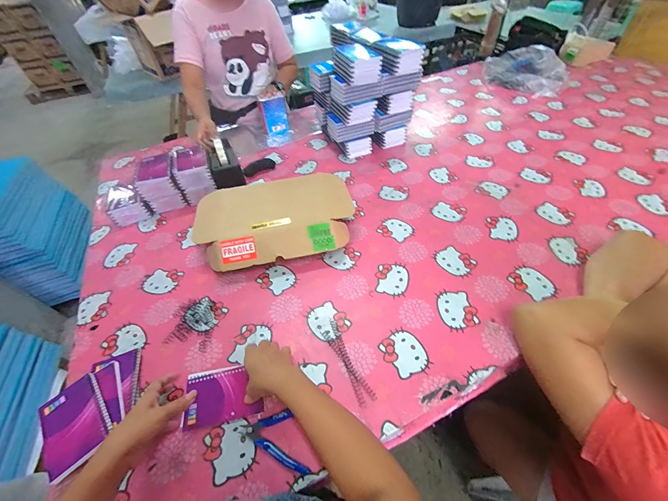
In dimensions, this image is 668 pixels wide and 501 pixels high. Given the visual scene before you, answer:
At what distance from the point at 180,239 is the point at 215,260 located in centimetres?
20.5

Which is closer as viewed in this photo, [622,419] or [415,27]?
[622,419]

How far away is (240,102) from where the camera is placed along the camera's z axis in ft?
3.76

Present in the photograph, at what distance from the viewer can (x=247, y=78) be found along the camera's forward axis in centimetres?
111.0

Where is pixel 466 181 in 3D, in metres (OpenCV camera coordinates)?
(0.390, -0.204, 0.827)

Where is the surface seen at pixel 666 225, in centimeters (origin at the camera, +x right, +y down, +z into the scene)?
(80.2, -5.9, 67.8)

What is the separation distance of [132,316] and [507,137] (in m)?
1.23

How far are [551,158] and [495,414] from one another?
0.81 metres

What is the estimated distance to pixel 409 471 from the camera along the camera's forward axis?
105.0 centimetres

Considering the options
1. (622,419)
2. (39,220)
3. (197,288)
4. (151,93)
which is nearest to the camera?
(622,419)

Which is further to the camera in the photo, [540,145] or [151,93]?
[151,93]

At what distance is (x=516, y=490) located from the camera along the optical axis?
747 millimetres

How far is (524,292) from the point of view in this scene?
575 mm

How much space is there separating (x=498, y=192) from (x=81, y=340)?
1053 millimetres

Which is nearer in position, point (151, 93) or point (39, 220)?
point (39, 220)

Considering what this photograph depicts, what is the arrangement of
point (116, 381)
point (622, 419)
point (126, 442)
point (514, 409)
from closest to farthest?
point (126, 442), point (622, 419), point (116, 381), point (514, 409)

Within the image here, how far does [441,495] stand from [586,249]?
0.96 metres

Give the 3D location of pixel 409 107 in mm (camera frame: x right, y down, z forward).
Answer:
(248, -466, 916)

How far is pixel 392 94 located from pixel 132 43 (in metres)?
1.73

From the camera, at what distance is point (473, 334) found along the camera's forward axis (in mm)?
523

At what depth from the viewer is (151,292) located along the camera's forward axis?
63.8 centimetres

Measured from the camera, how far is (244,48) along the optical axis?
1050mm

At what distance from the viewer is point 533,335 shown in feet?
1.53
